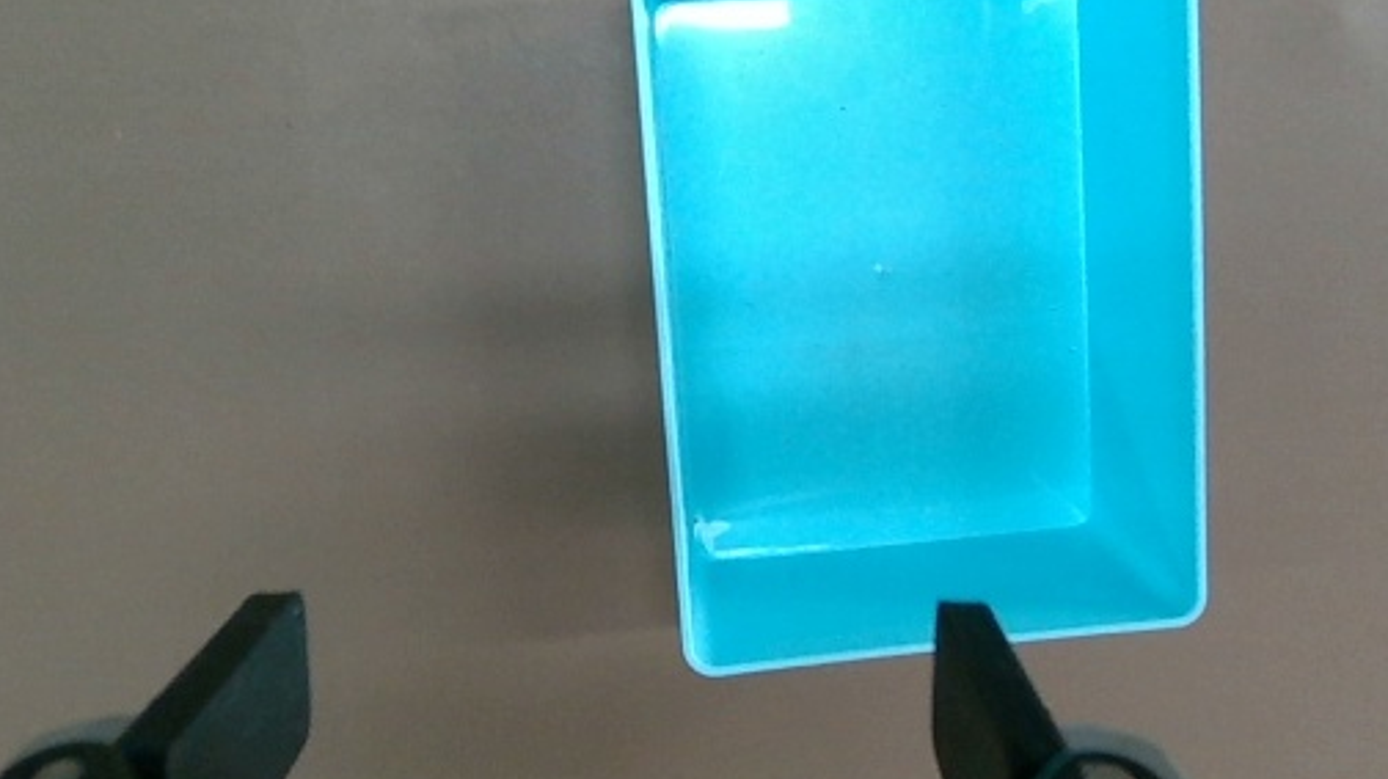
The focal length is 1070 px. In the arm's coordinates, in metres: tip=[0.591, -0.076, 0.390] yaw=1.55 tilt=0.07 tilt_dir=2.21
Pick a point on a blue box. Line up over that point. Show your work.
Blue box: at (923, 139)
Spot straight below the gripper: (633, 301)
Gap right in the image ≈ 0.152 m
Gap up in the image ≈ 0.081 m
Image right, in the arm's axes = (cos(yaw), sin(yaw)) = (cos(1.55), sin(1.55)) = (0.021, 1.000)
Image up, in the arm's axes = (-sin(yaw), cos(yaw)) = (-1.000, 0.021)
Move = gap right × image right + gap up × image up = 0.152 × (0.021, 1.000) + 0.081 × (-1.000, 0.021) = (-0.078, 0.154) m
New position = tip + move = (0.591, -0.076) + (-0.078, 0.154) = (0.513, 0.078) m
Distance to move = √((-0.078)² + 0.154²) = 0.173 m
Lined up to begin with (within 0.02 m)? 0.173 ≥ 0.02, so no
